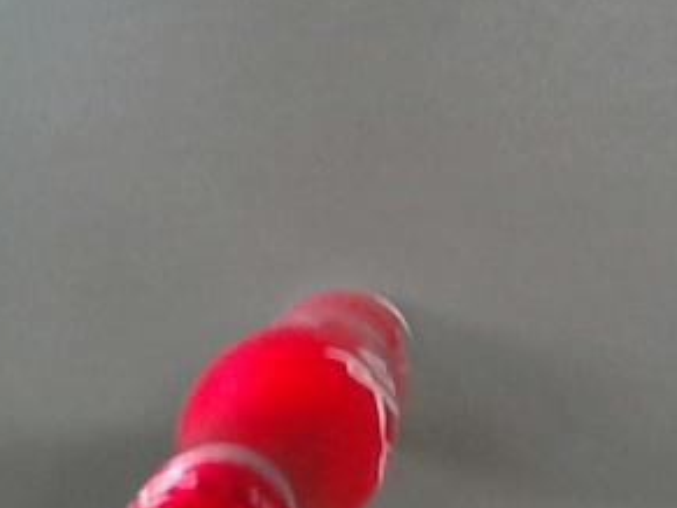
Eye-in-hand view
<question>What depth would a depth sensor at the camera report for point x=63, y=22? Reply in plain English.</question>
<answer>Point x=63, y=22 appears at a camera distance of 33.1 centimetres.</answer>
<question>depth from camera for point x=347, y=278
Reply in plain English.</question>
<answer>Point x=347, y=278 lies at roughly 32.2 centimetres from the camera.</answer>
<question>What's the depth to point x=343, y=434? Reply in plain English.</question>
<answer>The camera is separated from point x=343, y=434 by 19.2 centimetres.</answer>
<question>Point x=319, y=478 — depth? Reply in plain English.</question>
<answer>The distance from the camera to point x=319, y=478 is 17.5 centimetres.</answer>
